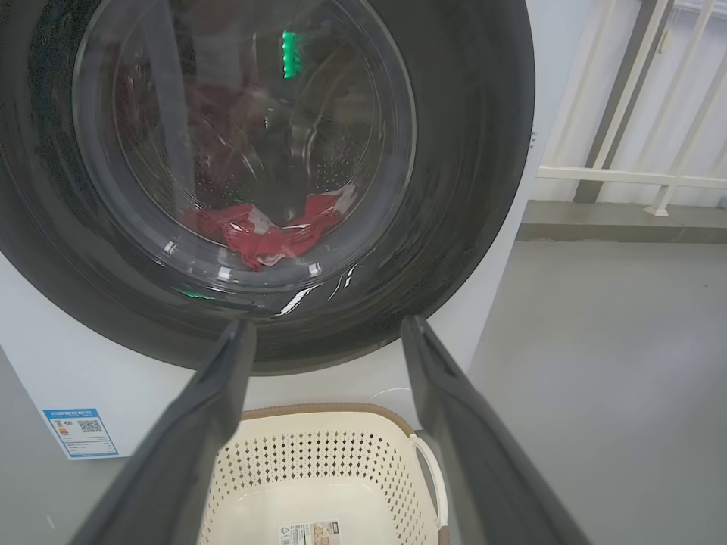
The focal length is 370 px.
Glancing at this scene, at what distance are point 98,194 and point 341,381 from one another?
0.351 m

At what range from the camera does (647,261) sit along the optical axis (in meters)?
1.332

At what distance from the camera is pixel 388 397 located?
1.684ft

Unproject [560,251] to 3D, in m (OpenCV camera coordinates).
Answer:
(0.676, -0.069, 1.311)

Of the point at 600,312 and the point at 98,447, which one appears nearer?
the point at 98,447

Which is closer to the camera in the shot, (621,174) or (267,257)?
(267,257)

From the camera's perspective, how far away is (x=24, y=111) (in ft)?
0.906

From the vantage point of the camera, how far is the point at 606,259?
4.292ft

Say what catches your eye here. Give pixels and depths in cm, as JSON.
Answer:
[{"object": "white railing", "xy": [689, 113], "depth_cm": 137.4}]

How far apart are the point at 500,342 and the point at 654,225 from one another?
3.320 feet

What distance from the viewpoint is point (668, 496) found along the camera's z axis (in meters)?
0.582

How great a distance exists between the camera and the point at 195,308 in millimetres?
399

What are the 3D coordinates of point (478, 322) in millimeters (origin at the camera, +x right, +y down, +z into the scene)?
(138, 61, 455)

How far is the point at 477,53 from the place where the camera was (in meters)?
0.307

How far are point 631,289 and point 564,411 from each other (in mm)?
655

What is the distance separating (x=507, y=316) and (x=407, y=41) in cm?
76.9

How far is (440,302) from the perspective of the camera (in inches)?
15.76

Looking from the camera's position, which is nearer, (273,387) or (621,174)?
(273,387)
